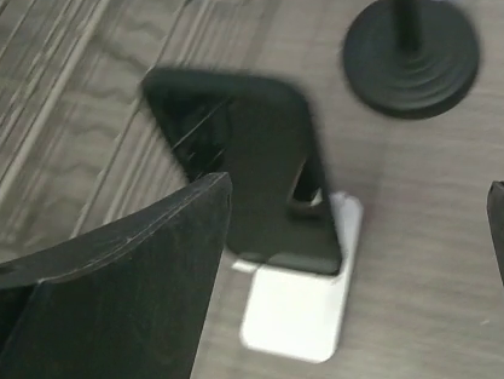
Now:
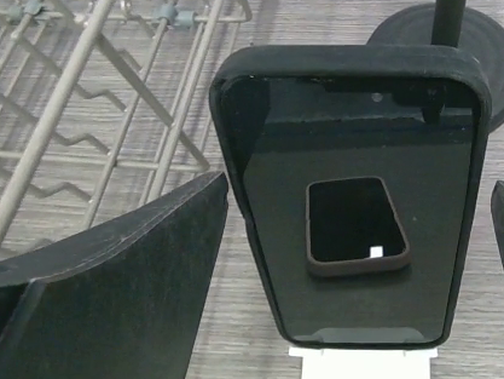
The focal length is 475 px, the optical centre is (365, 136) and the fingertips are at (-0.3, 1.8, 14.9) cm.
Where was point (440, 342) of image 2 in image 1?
[336, 274]
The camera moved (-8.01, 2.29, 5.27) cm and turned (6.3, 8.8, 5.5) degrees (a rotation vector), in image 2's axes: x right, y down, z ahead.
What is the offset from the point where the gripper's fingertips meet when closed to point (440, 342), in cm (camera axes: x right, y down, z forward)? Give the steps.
In image 1: (336, 274)
Lens distortion: small
With the camera's turn undone = (336, 274) rotated by (-6.3, -8.8, -5.5) degrees = (276, 342)
Disparity in x = 276 - 440 = -164 px
Pixels from centre = 276 - 365 = -89 px
Depth = (focal length × move right - pixels from centre × move ahead) / disparity = (475 × (-8.01) - (-89) × 5.27) / (-164) = (-3804.75 - (-469.03)) / (-164) = -3335.72 / (-164) = 20.3 cm
Right of the camera = (x - centre x) × depth / focal length = (440 - 365) × 20.3 / 475 = 3.2 cm
Down from the camera = (y - centre y) × depth / focal length = (342 - 136) × 20.3 / 475 = 8.8 cm
Offset = (right, down, depth) - fingertips = (3.2, 8.8, 20.3) - (-0.3, 1.8, 14.9) = (3.5, 7.0, 5.4) cm
If I closed now, would that point be between the fingertips? no
